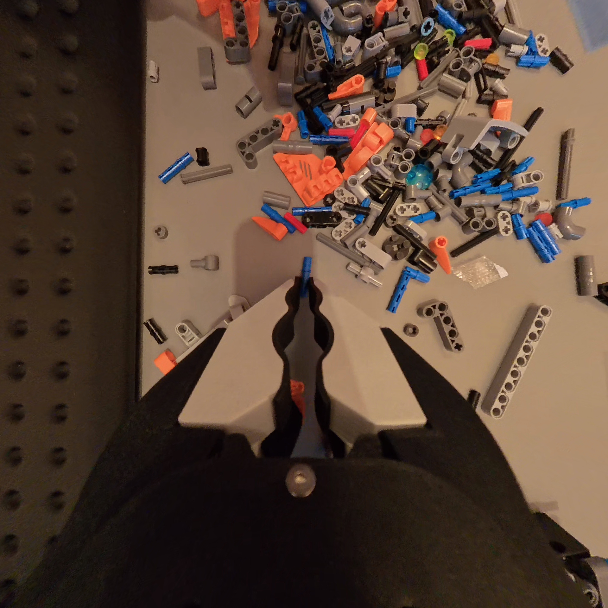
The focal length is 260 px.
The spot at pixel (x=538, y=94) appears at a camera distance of 161 mm.
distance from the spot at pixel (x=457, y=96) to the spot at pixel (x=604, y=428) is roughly 219 mm
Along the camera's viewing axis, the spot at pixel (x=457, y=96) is 159 mm out.
